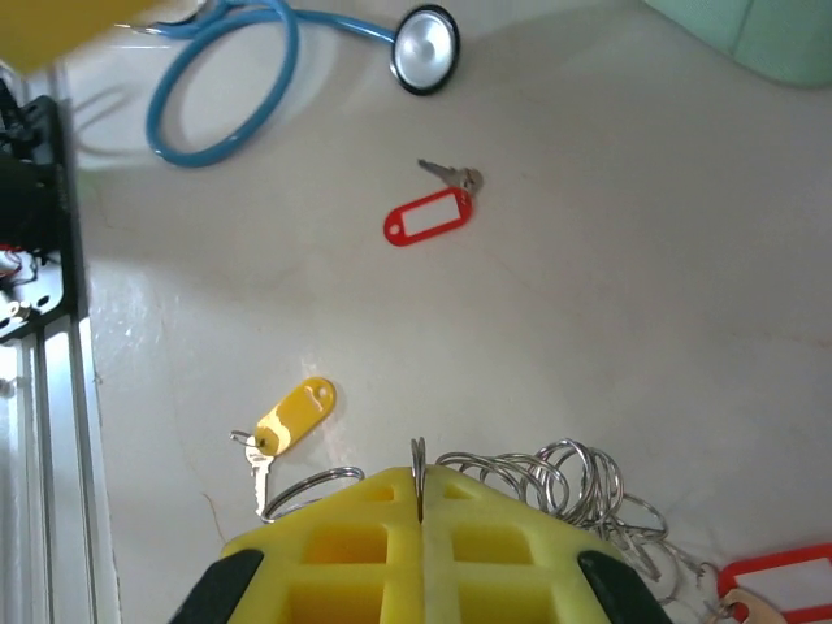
Q: If the yellow-tagged key at (310, 402) is towed to the left on screen, is it being pulled toward the solid red-tagged key at (443, 211)? Format: JSON
A: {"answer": "no"}
Q: If each half of the frame held a separate inventory, which half's inventory, right or left, would contain the red-framed-tag key at (793, 579)? Format: JSON
A: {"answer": "right"}
Q: Would rotating the camera to the left push the red-framed-tag key at (793, 579) further from the centre of view? Format: JSON
A: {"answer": "yes"}
Q: If every pixel's x is replaced by image width minus x, does the yellow-tagged key at (310, 402) then sit to the left or right of the solid red-tagged key at (443, 211)? Format: JSON
A: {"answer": "right"}
